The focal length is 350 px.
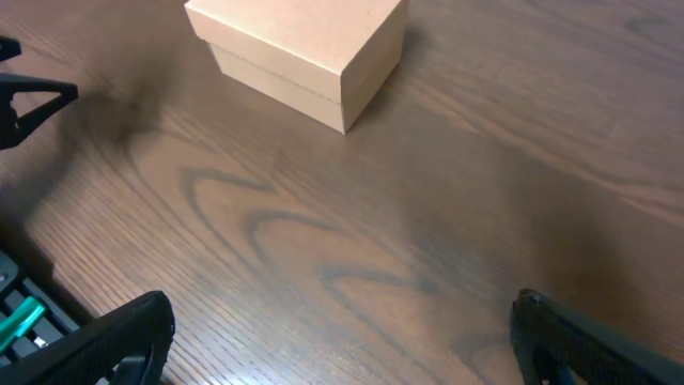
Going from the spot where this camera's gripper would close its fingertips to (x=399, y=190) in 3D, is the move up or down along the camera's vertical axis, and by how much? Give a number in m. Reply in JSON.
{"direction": "up", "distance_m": 0.035}

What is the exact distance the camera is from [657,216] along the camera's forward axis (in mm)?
341

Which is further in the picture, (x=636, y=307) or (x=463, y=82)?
(x=463, y=82)

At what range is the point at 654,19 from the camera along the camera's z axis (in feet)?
1.47

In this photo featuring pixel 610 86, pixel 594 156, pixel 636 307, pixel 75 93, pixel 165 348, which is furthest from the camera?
pixel 610 86

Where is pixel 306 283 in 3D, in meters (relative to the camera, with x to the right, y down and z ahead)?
(-0.032, 0.090, 0.335)

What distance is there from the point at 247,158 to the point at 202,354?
0.670ft

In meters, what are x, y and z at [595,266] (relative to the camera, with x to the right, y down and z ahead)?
(0.243, 0.072, 0.324)

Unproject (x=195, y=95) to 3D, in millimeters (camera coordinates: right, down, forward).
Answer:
(-183, -121, 440)

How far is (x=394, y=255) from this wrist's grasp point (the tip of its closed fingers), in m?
0.25

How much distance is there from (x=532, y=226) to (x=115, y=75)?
0.54m

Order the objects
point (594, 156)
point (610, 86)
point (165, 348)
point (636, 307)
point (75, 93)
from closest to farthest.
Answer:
1. point (165, 348)
2. point (636, 307)
3. point (75, 93)
4. point (594, 156)
5. point (610, 86)

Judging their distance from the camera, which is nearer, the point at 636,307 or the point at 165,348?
the point at 165,348

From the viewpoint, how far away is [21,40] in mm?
503

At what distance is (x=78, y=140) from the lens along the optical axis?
0.42m

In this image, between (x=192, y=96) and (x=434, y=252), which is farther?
(x=192, y=96)

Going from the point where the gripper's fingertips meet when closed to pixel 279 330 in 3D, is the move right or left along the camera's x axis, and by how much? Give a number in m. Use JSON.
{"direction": "left", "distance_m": 0.054}

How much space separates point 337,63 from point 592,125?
0.30 metres

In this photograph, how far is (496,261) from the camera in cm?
33.2

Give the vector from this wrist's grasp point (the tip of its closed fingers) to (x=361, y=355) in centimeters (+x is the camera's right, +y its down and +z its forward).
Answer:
(2.0, 11.1, 21.1)

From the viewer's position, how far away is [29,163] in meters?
0.41

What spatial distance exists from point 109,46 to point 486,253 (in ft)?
1.84

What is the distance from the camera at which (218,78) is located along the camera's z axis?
44.9 centimetres

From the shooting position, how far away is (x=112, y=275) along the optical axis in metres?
0.35

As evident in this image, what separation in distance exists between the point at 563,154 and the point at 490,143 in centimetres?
7.8

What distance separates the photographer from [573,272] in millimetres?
323

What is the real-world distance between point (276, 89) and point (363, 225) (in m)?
0.19
